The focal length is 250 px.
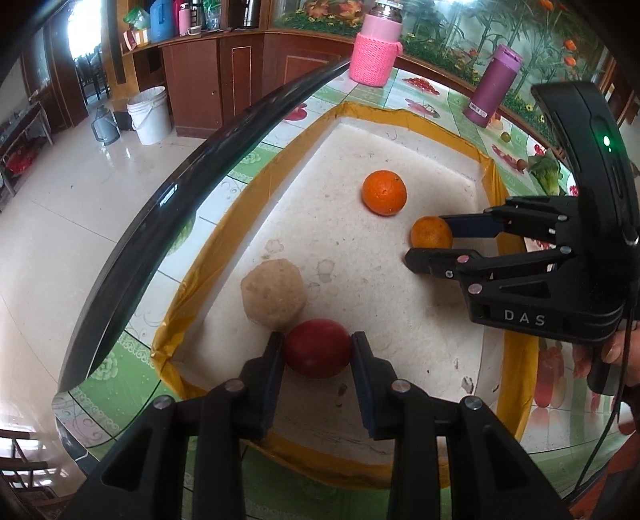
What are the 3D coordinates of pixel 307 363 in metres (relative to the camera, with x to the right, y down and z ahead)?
(-0.004, 0.038, 0.102)

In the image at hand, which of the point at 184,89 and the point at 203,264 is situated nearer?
the point at 203,264

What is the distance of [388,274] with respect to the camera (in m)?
0.16

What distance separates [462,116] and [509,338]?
0.50 meters

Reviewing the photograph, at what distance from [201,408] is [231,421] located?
0.02m

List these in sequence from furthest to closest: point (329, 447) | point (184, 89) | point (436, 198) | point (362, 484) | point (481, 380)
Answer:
1. point (184, 89)
2. point (436, 198)
3. point (481, 380)
4. point (329, 447)
5. point (362, 484)

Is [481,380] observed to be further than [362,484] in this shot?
Yes

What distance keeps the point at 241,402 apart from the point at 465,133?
1.577 ft

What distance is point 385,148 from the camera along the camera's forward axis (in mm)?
231

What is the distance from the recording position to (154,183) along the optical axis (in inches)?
42.72

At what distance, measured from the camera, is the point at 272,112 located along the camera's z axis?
22.5 cm

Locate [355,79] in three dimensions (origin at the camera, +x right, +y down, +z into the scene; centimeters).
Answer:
(6.9, -35.2, 33.5)

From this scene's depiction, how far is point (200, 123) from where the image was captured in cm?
119.0

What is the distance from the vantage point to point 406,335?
14.1cm

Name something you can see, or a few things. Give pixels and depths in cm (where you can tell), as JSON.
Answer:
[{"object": "beige lumpy fruit", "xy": [274, 294], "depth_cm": 10.7}, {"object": "pink knitted sleeve", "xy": [374, 52]}, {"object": "red apple", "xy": [318, 354], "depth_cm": 10.2}, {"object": "small orange", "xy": [431, 233], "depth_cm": 15.1}, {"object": "white foam tray", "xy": [400, 140], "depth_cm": 23.4}, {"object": "purple bottle", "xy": [494, 86]}]

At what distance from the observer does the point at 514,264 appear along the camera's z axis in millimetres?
90

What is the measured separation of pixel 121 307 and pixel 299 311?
11.4cm

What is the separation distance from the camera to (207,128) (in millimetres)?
1218
